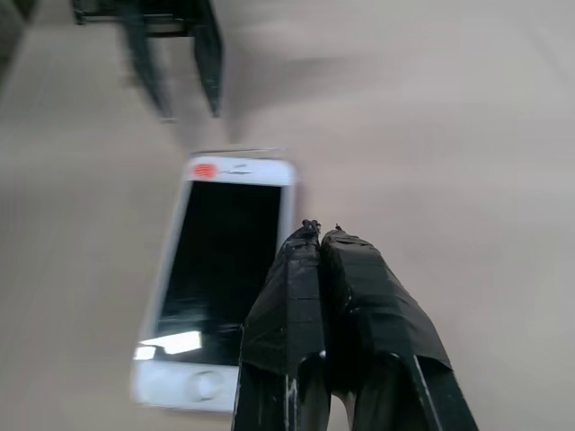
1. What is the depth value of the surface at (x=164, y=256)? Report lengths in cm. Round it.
roughly 17 cm
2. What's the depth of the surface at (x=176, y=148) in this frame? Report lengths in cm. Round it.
roughly 20 cm
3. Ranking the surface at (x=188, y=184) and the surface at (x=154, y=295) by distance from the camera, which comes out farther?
the surface at (x=188, y=184)
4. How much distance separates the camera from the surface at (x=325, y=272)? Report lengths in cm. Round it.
roughly 8 cm
